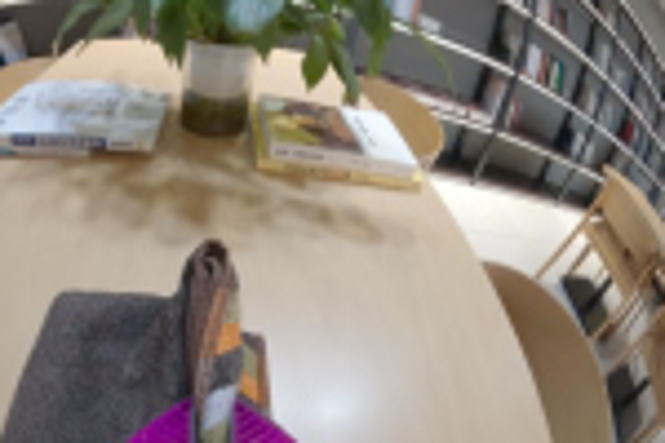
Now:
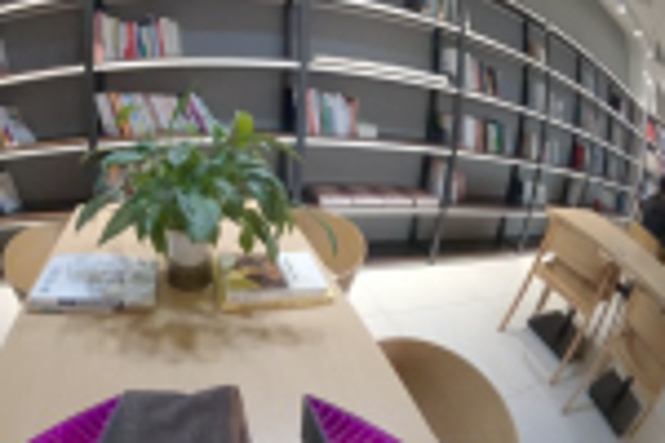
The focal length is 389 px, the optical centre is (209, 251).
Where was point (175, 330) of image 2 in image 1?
[181, 190]
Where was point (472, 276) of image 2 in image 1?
[512, 210]
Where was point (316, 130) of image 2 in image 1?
hidden
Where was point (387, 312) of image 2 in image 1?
hidden
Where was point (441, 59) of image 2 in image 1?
out of view
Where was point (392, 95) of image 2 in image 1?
out of view
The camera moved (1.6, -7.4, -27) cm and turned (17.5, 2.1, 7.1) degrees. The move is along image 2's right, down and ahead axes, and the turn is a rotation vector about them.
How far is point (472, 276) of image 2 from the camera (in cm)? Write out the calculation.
In image 1: (512, 210)
Lens distortion: too large to triangulate
Estimated depth ~ 231.1 cm
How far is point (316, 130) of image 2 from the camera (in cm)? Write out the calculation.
In image 1: hidden, so can't triangulate
Estimated depth ~ 214.8 cm
